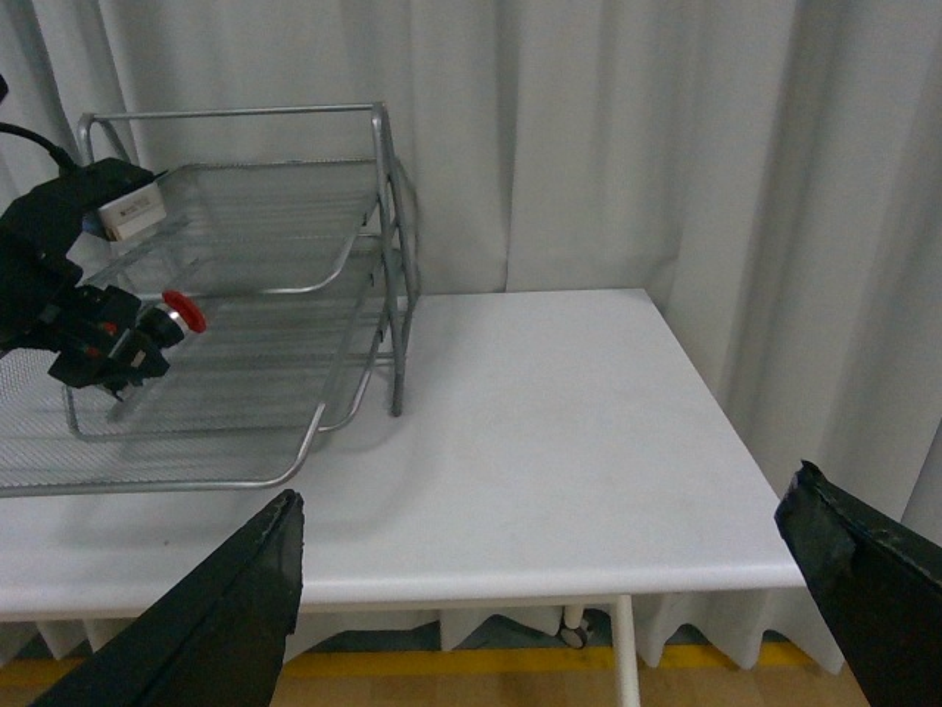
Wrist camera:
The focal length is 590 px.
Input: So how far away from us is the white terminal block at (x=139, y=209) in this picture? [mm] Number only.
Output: 341
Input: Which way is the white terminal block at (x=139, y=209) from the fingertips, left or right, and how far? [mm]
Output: left: 204
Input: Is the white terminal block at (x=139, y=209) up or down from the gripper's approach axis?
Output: down
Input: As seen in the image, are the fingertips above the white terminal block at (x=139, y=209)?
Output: no
